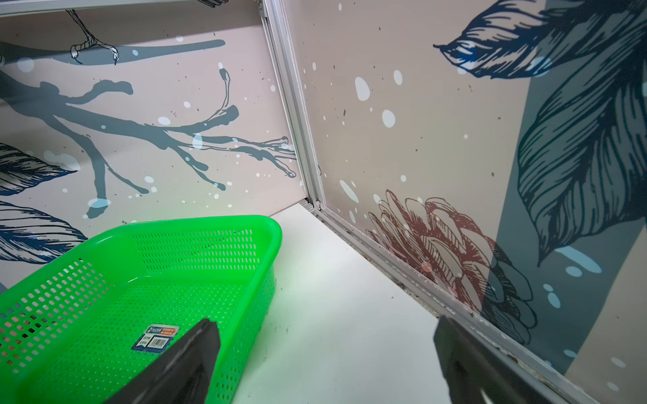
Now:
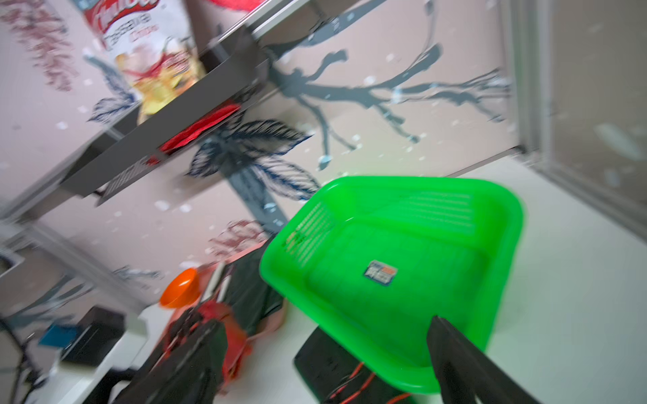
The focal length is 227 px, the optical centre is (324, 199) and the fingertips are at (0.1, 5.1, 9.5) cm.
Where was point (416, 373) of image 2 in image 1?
out of view
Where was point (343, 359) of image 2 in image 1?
out of view
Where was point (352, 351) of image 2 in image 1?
out of view
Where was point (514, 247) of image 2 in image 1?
[267, 264]
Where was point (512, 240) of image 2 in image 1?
[270, 258]
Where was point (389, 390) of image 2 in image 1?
out of view
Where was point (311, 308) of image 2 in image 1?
out of view
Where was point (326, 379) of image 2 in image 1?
out of view
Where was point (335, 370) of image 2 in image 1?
out of view
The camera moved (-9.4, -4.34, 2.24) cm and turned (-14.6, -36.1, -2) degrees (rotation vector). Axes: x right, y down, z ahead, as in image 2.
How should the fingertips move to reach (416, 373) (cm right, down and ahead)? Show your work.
In image 1: out of view, so can't triangulate
Estimated depth ≈ 19.4 cm
Right of the camera ≈ 7.9 cm
Down from the camera ≈ 13.9 cm
Offset = (right, down, depth) - fingertips = (7.9, 13.9, 19.4) - (0.1, 5.1, 9.5) = (7.8, 8.8, 9.9) cm
Between the fingers? no
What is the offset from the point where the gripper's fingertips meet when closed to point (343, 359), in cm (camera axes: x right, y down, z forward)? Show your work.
In image 1: out of view, so can't triangulate
Estimated depth ≈ 29.9 cm
Right of the camera ≈ 2.5 cm
Down from the camera ≈ 19.7 cm
Offset = (right, down, depth) - fingertips = (2.5, 19.7, 29.9) - (0.1, 5.1, 9.5) = (2.4, 14.6, 20.4) cm
Between the fingers? no
